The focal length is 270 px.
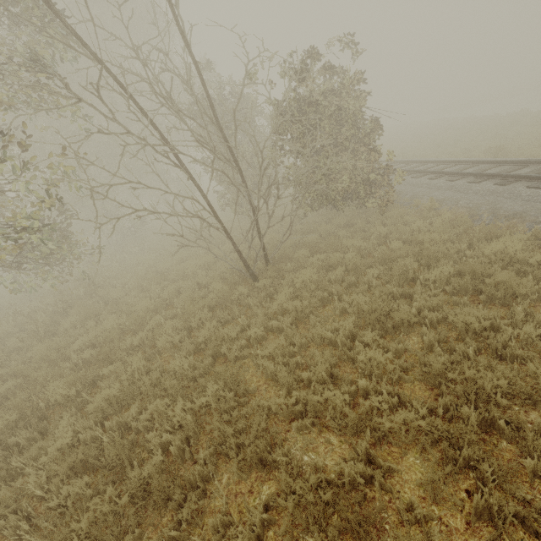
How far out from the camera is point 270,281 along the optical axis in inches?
300

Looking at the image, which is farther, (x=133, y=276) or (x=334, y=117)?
(x=133, y=276)

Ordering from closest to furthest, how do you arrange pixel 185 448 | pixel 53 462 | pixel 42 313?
pixel 185 448, pixel 53 462, pixel 42 313

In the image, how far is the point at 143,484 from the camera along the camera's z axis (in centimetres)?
372

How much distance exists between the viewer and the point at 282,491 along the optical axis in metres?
3.06

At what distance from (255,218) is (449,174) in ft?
29.1

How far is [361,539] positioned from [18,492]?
4.75m

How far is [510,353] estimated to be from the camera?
3977 millimetres

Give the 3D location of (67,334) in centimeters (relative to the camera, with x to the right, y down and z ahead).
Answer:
(-613, 192, 816)

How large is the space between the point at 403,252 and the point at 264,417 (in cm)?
568

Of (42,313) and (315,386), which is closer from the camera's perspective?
(315,386)

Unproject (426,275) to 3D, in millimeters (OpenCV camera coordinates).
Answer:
(3286, 98, 5699)

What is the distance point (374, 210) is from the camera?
1136 centimetres

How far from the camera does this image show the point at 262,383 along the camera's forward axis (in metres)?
4.95

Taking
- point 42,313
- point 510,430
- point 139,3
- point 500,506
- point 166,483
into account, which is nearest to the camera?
point 500,506

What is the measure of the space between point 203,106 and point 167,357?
6.08 m

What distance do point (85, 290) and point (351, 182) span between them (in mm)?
11347

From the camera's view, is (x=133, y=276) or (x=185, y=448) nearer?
(x=185, y=448)

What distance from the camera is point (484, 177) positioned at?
9391mm

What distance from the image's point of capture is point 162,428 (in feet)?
14.1

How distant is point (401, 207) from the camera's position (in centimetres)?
1055

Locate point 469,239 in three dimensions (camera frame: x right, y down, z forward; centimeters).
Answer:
(510, -79, 693)
